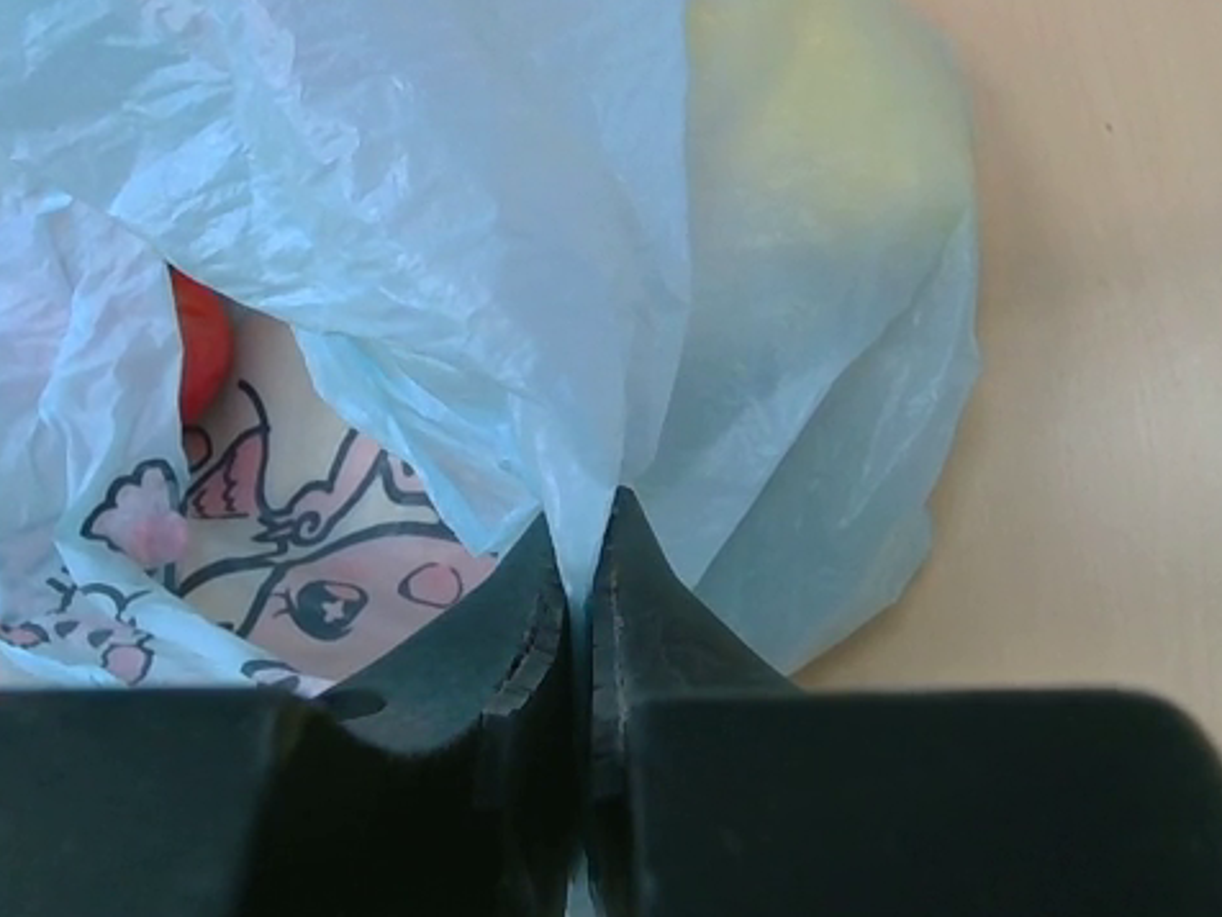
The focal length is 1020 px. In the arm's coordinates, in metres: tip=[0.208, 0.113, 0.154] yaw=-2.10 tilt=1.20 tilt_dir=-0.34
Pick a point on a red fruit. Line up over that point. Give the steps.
Red fruit: at (201, 340)
Spot straight below the gripper: (769, 566)
Error right in the picture ≈ -0.180 m
Error up in the picture ≈ 0.079 m
Picture right, in the arm's axes = (cos(yaw), sin(yaw)) = (cos(-2.10), sin(-2.10)) = (-0.505, -0.863)
Picture up, in the arm's axes = (-sin(yaw), cos(yaw)) = (0.863, -0.505)
Move = error right × picture right + error up × picture up = -0.180 × (-0.505, -0.863) + 0.079 × (0.863, -0.505) = (0.159, 0.115) m
New position = tip + move = (0.208, 0.113) + (0.159, 0.115) = (0.367, 0.228) m
Length of the move = √(0.159² + 0.115²) = 0.196 m
Already lined up (within 0.02 m)? 0.196 ≥ 0.02, so no
